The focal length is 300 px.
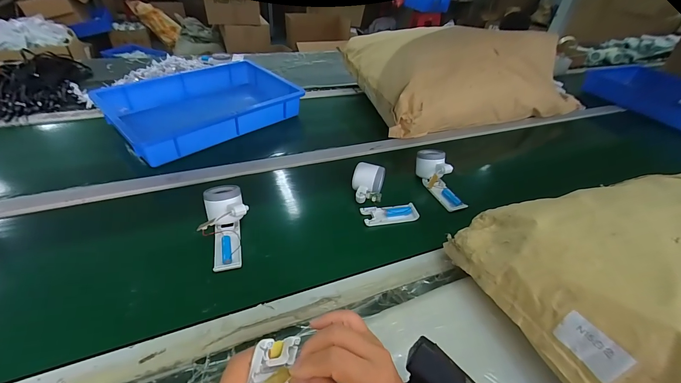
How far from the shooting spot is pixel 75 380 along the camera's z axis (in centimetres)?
33.0

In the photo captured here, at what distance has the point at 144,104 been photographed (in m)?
0.772

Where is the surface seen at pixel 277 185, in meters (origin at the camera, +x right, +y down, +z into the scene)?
(-0.136, -0.013, 0.654)

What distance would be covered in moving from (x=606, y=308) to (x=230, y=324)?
1.369 ft

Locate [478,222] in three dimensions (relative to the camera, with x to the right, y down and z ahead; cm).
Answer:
(20.7, 4.6, 45.2)

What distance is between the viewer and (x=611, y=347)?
0.292 meters

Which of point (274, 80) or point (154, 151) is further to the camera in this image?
point (274, 80)

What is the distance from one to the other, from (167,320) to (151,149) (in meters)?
0.362

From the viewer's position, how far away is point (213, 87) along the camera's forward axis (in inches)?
34.91

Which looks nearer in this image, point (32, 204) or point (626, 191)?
point (626, 191)

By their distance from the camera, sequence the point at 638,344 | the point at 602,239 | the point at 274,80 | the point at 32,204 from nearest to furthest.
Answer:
1. the point at 638,344
2. the point at 602,239
3. the point at 32,204
4. the point at 274,80

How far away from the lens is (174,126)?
0.748m

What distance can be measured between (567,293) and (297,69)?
42.22 inches

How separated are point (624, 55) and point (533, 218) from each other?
1.992 metres

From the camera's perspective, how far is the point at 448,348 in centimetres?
38.3

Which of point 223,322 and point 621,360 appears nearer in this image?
point 621,360

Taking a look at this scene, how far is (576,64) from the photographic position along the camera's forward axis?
4.471ft

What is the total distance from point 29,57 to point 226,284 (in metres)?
1.062

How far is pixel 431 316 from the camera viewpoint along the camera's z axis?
1.356 ft

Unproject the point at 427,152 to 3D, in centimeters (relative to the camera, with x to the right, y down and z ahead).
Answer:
(18.9, -8.5, 65.8)

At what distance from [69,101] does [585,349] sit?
3.827 ft

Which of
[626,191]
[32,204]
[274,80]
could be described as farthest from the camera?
[274,80]

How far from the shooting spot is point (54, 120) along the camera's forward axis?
750 millimetres
